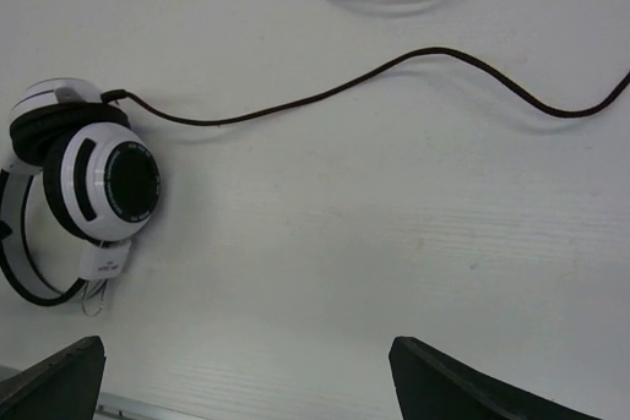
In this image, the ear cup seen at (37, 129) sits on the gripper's left.
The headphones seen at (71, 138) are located 11.2in from the end effector's fingertips.
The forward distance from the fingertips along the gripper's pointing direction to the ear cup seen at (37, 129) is 10.1in.
